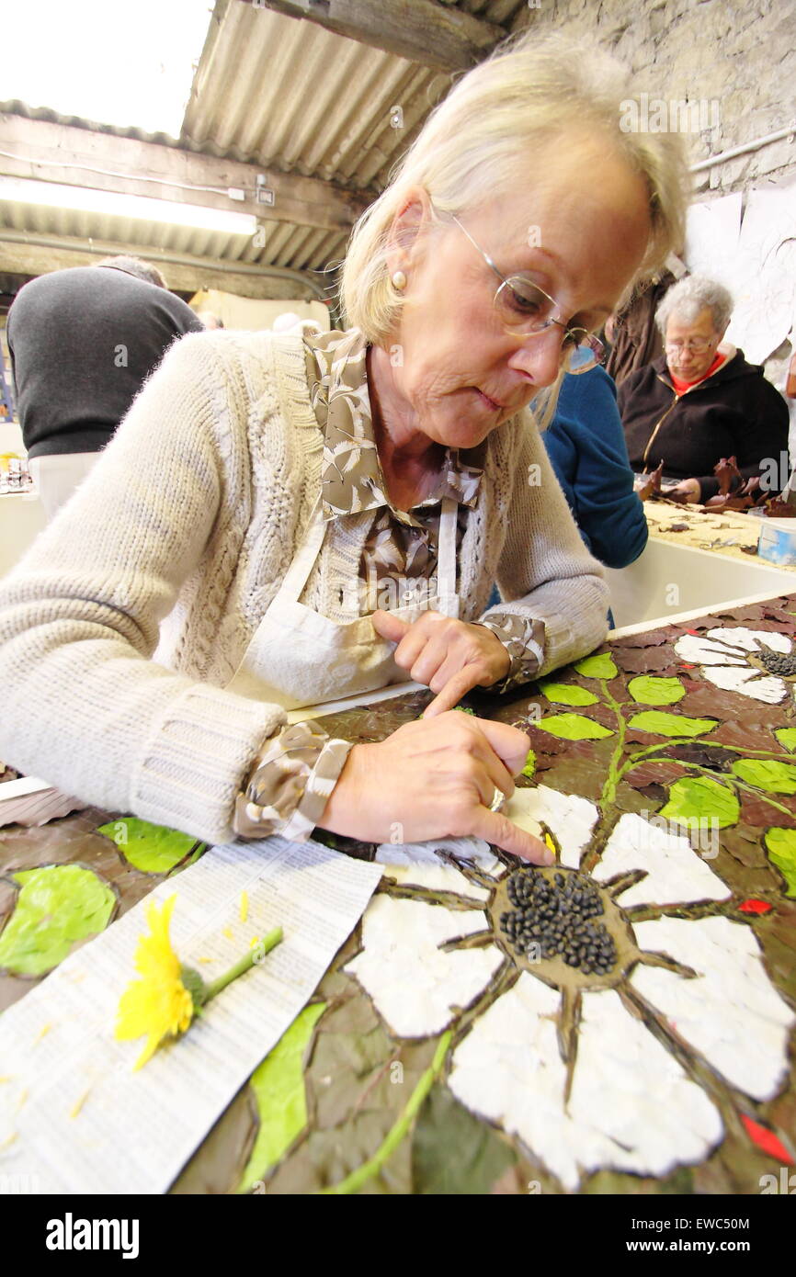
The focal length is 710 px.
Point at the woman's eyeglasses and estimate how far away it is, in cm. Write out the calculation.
Position in the image: (538, 316)
Endpoints: (451, 216), (593, 367)
Span in the image = sqrt((593 - 451)^2 + (367 - 216)^2) = 207 px
True span ≈ 13.9 cm
Distance from the camera = focal length * true span / span in the image = 710 * 13.9 / 207 = 47.7 cm
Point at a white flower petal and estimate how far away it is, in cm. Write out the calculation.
Position in the image: (605, 1088)
Endpoints: (467, 1037), (714, 1142)
Span in the image = sqrt((714 - 467)^2 + (1142 - 1037)^2) = 268 px
True span ≈ 11.4 cm
Distance from the camera = focal length * true span / span in the image = 710 * 11.4 / 268 = 30.2 cm
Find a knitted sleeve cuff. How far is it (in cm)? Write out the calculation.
Position in the image: (200, 760)
Endpoints: (160, 824), (241, 696)
Span in the image = sqrt((241 - 160)^2 + (824 - 696)^2) = 151 px
True span ≈ 8.4 cm
Distance from the camera = focal length * true span / span in the image = 710 * 8.4 / 151 = 39.5 cm
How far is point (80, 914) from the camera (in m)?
0.365
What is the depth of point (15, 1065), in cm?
29.7
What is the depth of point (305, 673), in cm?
57.7
